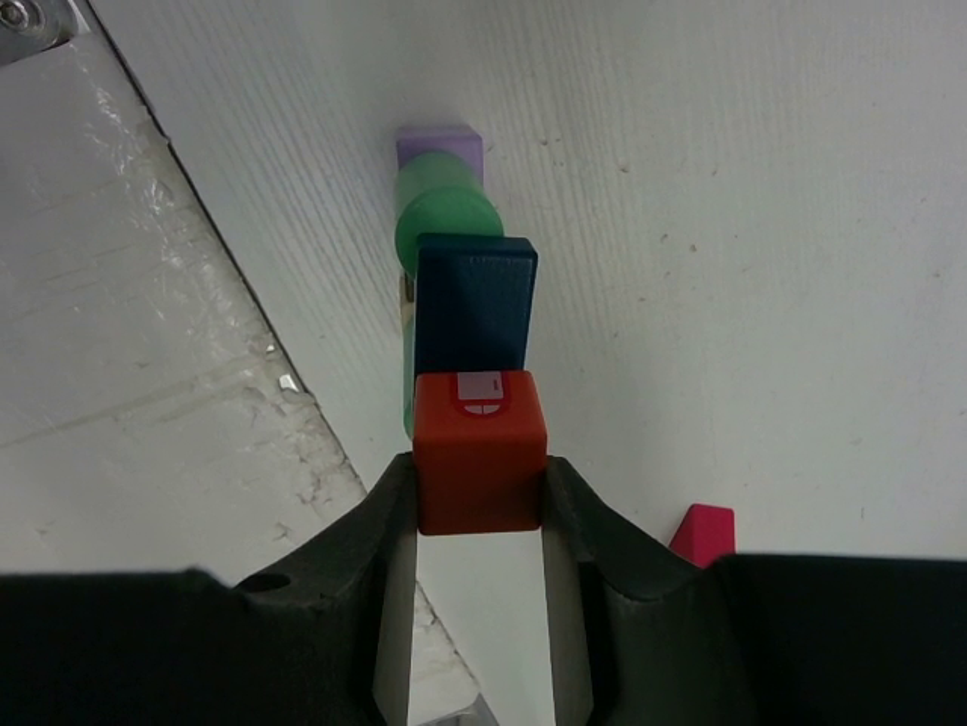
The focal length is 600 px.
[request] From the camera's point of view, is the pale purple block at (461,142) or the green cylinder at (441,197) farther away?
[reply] the pale purple block
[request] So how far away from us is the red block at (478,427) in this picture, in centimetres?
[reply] 13.5 cm
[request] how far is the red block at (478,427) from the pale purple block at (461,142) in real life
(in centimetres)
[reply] 11.4 cm
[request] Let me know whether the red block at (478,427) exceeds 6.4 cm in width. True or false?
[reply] false
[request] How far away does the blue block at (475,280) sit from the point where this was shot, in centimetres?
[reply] 14.9 cm
